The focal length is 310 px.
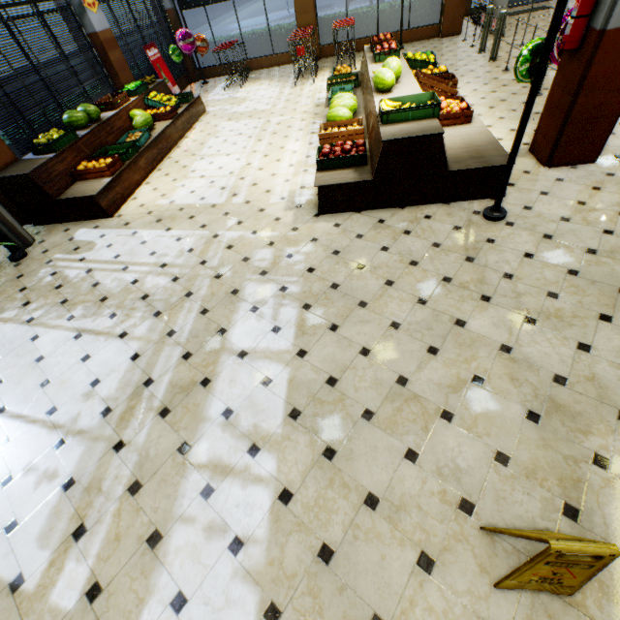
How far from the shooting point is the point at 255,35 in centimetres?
1189

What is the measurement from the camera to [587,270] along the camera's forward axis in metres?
3.24

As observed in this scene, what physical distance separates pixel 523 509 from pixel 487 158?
4073 mm

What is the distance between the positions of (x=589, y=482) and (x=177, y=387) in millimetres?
3351

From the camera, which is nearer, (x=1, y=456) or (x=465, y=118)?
(x=1, y=456)

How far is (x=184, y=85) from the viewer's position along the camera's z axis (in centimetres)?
1227

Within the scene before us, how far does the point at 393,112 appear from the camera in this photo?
409 cm

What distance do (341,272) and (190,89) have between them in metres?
12.7

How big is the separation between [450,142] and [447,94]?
5.64 ft

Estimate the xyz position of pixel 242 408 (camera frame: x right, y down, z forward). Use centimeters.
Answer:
(-61, 89, 282)

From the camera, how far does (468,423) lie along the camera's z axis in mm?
2430

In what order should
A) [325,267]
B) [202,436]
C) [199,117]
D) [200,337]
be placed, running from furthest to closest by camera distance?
[199,117], [325,267], [200,337], [202,436]

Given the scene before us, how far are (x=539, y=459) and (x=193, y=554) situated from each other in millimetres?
2515

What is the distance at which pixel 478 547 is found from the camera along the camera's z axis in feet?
6.37

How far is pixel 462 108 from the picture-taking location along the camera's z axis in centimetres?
504

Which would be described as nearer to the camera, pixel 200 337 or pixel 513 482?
pixel 513 482

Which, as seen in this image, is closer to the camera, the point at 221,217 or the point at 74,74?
the point at 221,217

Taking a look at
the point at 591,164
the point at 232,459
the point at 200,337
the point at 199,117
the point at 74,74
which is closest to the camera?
the point at 232,459

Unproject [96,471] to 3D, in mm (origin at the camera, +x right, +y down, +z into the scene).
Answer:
(-1820, 1374, 2641)

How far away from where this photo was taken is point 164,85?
909 centimetres

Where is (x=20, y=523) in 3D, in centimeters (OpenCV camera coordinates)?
(-229, 169, 246)

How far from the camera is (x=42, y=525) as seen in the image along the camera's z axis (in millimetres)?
2422

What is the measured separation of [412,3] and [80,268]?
13.8 meters
